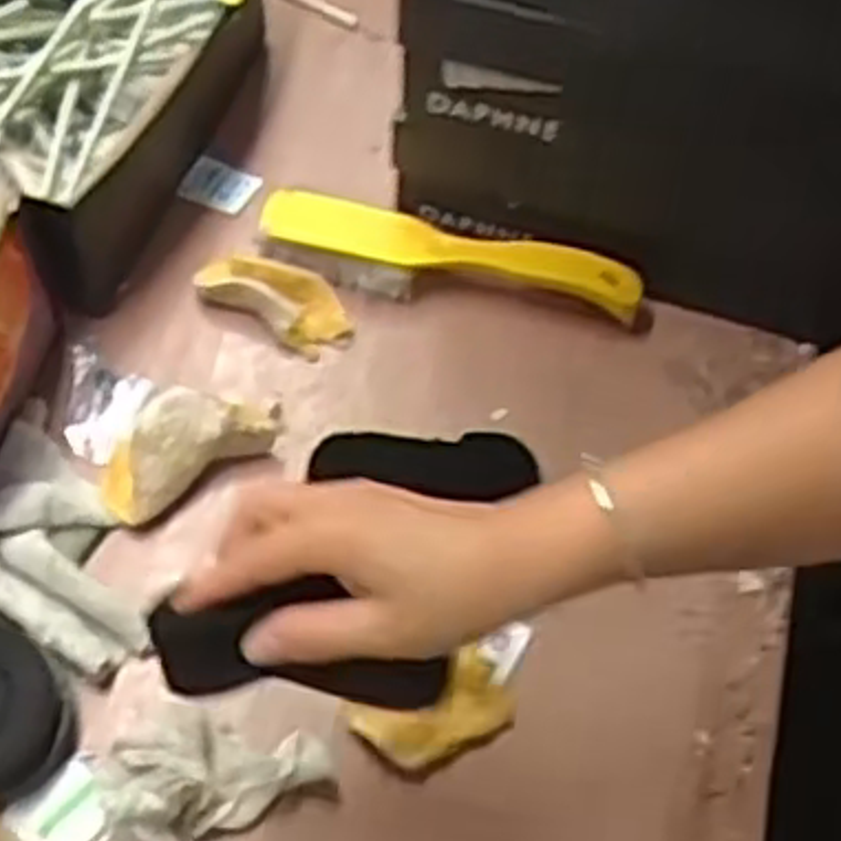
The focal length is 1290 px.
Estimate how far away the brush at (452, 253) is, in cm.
77.6
